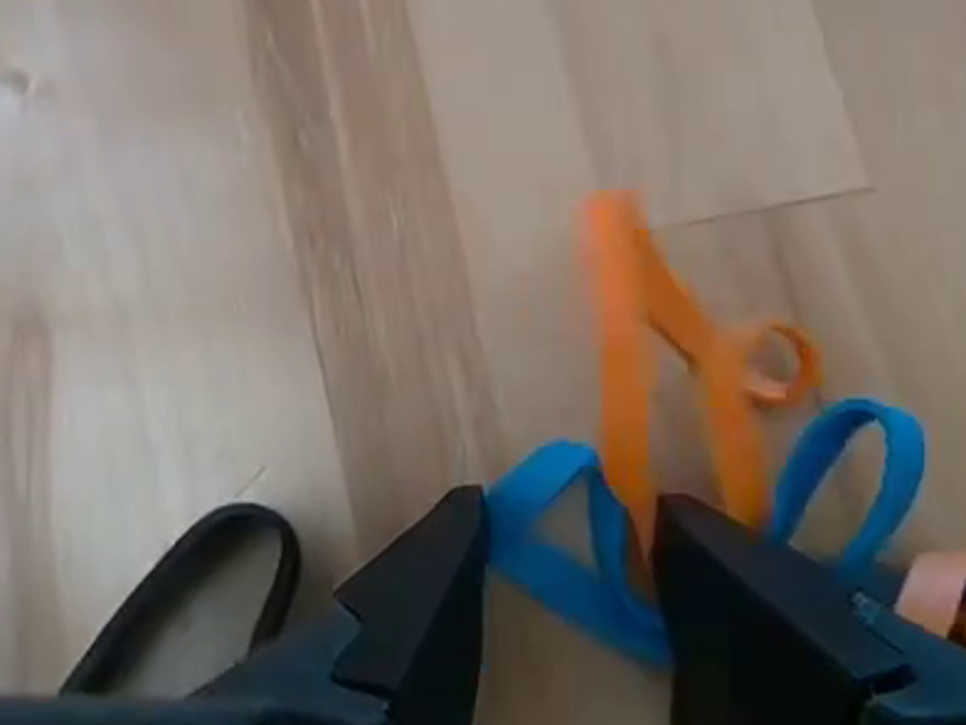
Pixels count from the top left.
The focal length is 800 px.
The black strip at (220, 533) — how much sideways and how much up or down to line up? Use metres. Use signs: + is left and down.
(+0.045, -0.005)

